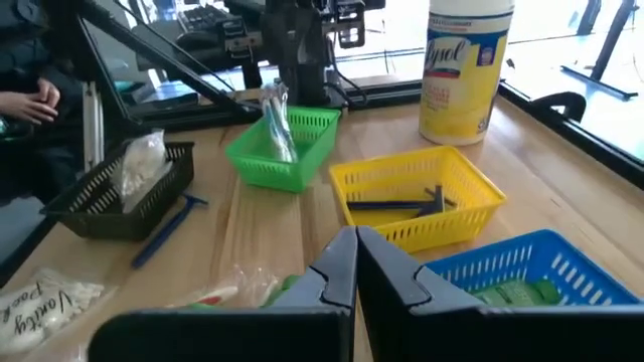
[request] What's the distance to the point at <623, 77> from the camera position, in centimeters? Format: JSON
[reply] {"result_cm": 258.8}
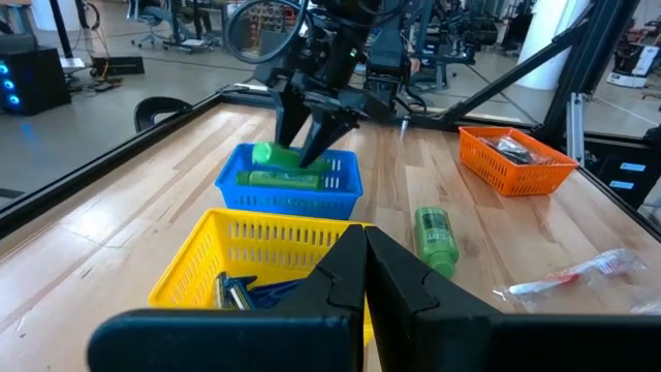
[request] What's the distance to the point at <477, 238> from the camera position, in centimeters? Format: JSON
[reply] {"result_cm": 41.2}
